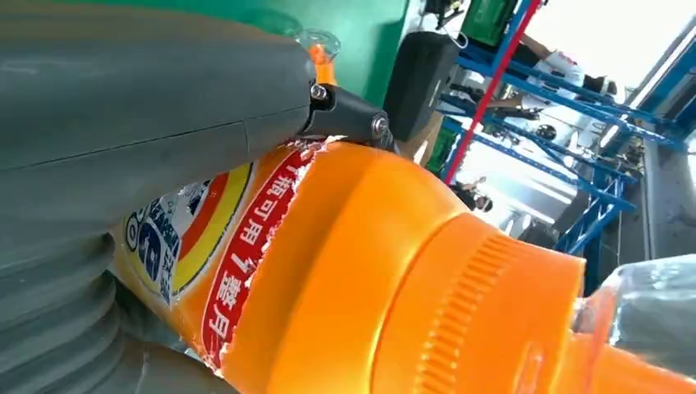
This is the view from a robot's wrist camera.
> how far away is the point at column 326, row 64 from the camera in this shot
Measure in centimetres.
~46.5 centimetres.
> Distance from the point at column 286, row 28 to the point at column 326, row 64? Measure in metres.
~0.065 metres.
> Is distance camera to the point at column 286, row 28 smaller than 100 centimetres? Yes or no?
Yes.
